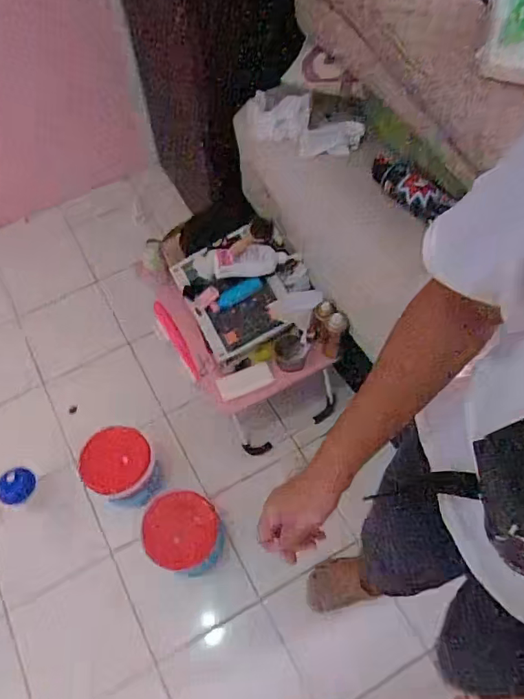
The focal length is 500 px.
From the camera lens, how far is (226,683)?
4.333ft

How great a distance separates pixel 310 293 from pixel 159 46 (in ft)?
2.278

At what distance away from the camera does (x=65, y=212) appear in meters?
2.171

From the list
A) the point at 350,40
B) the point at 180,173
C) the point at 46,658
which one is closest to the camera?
the point at 350,40

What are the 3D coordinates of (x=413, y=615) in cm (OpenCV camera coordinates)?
(40.6, 71.6, 131.6)

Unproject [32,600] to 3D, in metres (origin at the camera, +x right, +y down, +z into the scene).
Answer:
(-0.636, 0.696, 1.337)

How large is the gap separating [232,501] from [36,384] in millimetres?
790

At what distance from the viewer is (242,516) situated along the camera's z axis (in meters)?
1.418

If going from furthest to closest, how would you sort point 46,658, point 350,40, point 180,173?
point 180,173
point 46,658
point 350,40

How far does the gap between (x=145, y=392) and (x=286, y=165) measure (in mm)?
881

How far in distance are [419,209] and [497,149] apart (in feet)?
0.626

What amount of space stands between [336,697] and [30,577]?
89.0cm

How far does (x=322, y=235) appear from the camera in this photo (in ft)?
4.729

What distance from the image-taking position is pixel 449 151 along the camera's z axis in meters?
1.029

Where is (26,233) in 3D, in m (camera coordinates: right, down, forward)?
(-0.985, -0.480, 2.100)

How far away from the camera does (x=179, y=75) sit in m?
1.287

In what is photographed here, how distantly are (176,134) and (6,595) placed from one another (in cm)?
137.5

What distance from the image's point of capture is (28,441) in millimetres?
1636

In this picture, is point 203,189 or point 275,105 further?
point 203,189

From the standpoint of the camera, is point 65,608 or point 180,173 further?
point 180,173

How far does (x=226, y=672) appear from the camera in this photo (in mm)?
1324

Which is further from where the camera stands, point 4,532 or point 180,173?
point 180,173

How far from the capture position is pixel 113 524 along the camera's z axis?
1.440 metres
